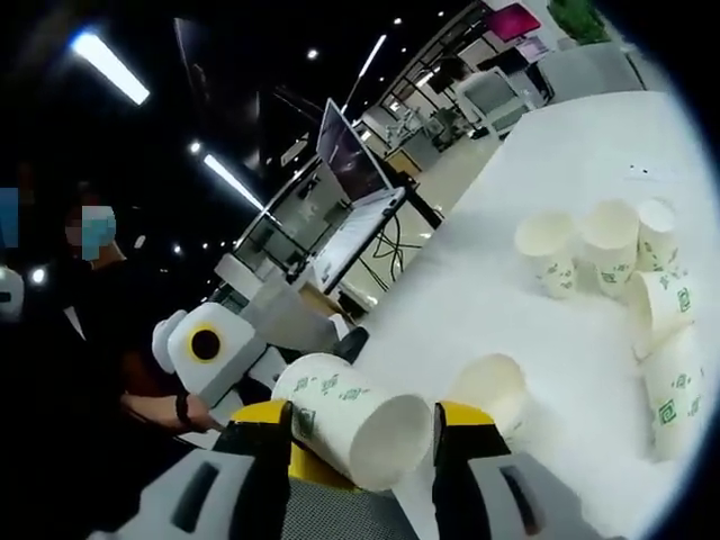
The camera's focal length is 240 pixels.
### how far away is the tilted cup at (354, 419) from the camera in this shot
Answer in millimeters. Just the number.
90

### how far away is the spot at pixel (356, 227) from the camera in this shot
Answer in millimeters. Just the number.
536

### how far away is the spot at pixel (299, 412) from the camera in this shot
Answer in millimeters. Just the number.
114

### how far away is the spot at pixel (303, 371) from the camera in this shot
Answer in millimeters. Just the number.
138

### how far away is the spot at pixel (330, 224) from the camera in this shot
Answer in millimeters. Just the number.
5329

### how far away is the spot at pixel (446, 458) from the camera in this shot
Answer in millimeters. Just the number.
66

